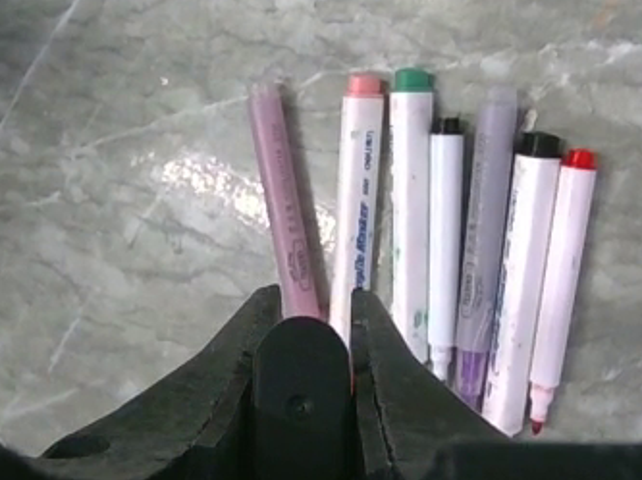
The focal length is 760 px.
Need to know if the spot at (x=238, y=240) is further from the camera than the spot at (x=286, y=398). Answer yes or no. Yes.
Based on this photo, what's the distance between the spot at (x=238, y=240) and the spot at (x=238, y=122)? [centimetres] 4.1
Length of the straight line joining the spot at (x=12, y=45) and the spot at (x=294, y=207)? [centimetres] 13.6
Could you tell me how far apart the spot at (x=286, y=398) and the spot at (x=502, y=317) really are? [centimetres] 13.9
Please report the distance between the lens and the spot at (x=191, y=224). [centimetres] 27.7
I need to know: is the spot at (x=12, y=45) nearer the camera than the spot at (x=294, y=207) is? Answer yes or no. No.
